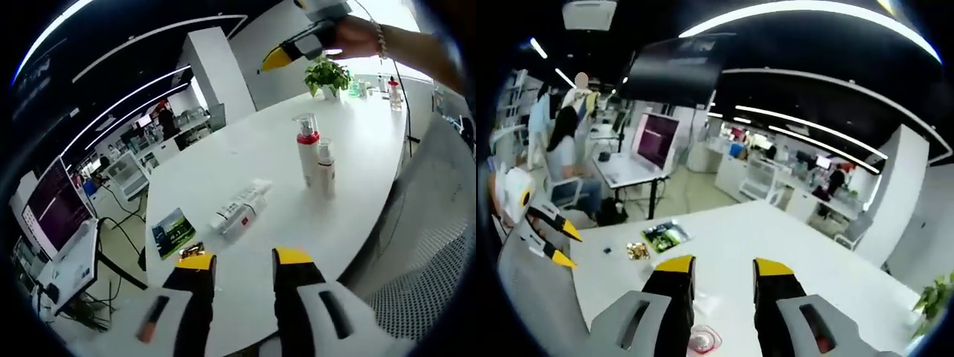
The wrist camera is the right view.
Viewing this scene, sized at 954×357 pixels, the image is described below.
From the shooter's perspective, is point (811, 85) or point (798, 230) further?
point (811, 85)

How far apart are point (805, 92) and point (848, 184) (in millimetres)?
3217

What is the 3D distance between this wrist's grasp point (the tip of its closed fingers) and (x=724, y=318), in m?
0.296

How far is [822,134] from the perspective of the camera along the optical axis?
170.46 inches

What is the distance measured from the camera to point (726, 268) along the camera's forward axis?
0.447 metres

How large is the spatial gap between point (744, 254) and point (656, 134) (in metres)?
0.625

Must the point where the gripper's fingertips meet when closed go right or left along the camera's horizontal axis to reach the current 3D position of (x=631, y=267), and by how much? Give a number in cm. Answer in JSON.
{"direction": "left", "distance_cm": 26.2}

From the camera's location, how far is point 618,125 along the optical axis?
1066 millimetres

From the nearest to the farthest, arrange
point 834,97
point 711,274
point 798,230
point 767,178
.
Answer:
point 711,274 < point 798,230 < point 767,178 < point 834,97

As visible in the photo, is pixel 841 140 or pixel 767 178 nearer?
pixel 767 178

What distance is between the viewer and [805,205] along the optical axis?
2.158 meters

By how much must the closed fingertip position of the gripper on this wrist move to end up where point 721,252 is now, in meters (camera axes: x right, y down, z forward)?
(-0.025, 0.171, 0.388)

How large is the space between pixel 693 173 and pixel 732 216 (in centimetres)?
310.7

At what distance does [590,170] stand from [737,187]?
2.411 meters

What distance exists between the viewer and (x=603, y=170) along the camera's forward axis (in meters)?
0.504

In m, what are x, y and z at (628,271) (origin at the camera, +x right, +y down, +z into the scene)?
(-0.250, 0.220, 0.307)

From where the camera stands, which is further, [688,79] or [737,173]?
[737,173]

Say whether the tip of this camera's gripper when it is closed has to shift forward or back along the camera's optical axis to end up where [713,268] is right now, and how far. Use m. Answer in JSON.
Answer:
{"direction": "forward", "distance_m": 0.306}

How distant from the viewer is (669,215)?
189.7 centimetres

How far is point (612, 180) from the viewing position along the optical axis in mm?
468

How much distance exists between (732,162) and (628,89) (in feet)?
8.115

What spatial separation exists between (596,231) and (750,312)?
0.518 m

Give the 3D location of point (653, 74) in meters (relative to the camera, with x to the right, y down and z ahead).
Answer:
(-0.331, -0.511, 0.532)

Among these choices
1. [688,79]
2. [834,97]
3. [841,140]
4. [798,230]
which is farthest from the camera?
[841,140]

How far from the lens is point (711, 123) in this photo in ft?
15.770

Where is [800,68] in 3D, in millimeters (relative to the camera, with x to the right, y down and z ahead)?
(1300, -2060, 1940)

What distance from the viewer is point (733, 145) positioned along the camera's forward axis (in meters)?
3.131
